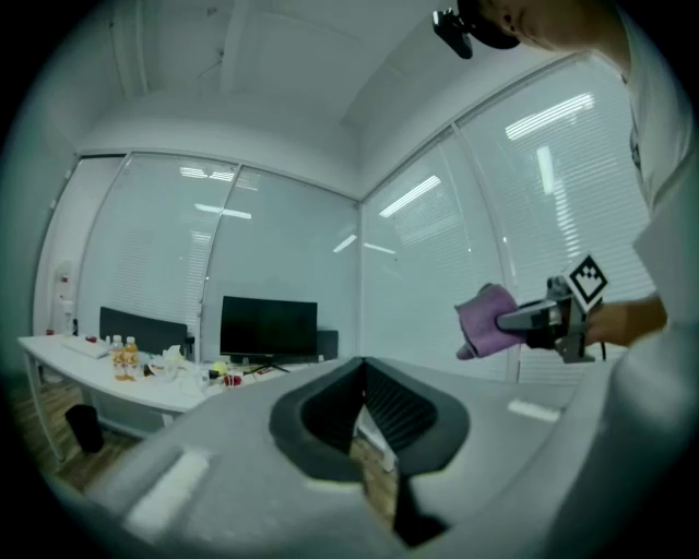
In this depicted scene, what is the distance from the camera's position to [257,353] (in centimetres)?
94.4

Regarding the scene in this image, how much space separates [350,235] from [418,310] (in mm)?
1044

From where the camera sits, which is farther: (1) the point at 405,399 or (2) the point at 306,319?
(2) the point at 306,319

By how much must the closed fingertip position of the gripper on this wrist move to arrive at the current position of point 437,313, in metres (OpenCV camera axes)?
(0.472, 0.161, 0.797)

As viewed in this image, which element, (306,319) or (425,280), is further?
(306,319)

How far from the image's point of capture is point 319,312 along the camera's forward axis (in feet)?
4.559

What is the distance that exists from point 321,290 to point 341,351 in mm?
577

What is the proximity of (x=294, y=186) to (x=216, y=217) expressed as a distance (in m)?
0.774

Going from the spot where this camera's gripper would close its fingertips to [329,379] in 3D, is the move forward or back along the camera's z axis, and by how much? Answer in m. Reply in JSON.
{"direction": "back", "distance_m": 0.034}

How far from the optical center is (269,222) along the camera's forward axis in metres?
1.289

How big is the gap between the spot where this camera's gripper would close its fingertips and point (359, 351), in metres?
1.510

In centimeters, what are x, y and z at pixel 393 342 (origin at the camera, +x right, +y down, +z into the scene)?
(27.8, 47.8, 115.5)

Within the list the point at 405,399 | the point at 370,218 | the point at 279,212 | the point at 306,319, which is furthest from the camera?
the point at 370,218

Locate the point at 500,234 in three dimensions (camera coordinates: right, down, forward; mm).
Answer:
(721, -217, 655)

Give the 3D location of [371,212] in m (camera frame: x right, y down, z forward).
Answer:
(0.161, -0.664, 1.605)

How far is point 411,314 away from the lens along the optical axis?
1.067 meters

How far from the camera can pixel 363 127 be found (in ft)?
6.745

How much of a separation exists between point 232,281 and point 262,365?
0.663 meters

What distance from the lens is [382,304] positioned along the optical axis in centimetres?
131.5

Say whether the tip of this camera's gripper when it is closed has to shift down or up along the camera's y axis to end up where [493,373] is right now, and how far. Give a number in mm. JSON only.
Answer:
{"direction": "down", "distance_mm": 402}

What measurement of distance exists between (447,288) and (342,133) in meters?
2.457

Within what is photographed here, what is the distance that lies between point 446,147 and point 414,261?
880mm

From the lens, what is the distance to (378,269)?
141.3 centimetres

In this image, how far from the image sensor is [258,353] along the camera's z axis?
94.8 cm

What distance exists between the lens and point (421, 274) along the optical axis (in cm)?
104.3

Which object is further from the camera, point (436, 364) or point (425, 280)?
point (425, 280)

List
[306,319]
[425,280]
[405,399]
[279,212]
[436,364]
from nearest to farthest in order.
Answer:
[405,399]
[436,364]
[425,280]
[306,319]
[279,212]
